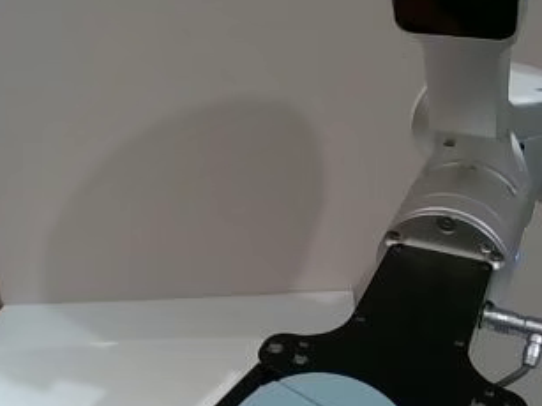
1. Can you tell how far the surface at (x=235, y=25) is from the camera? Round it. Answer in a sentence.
That's 84 cm.
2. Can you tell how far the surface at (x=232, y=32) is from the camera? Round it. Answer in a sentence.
That's 84 cm.
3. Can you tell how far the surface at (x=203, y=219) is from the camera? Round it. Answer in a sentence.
That's 91 cm.
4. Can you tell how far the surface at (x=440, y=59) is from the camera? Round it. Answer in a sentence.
That's 26 cm.
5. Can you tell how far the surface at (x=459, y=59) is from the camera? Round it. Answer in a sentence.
That's 26 cm.
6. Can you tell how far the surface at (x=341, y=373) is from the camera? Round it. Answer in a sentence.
That's 22 cm.
